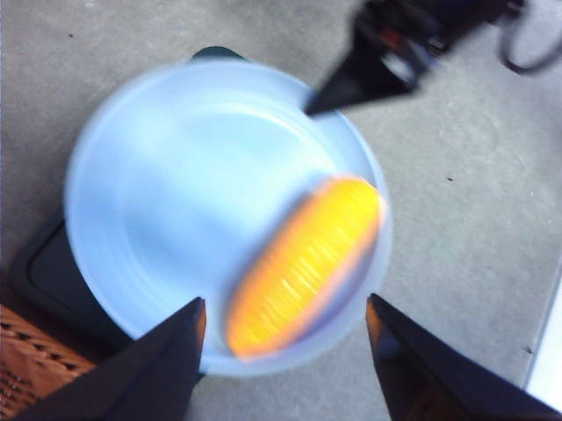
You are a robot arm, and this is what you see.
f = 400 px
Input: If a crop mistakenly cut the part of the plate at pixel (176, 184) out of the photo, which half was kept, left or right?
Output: right
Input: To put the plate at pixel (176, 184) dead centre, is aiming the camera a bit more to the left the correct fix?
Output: yes
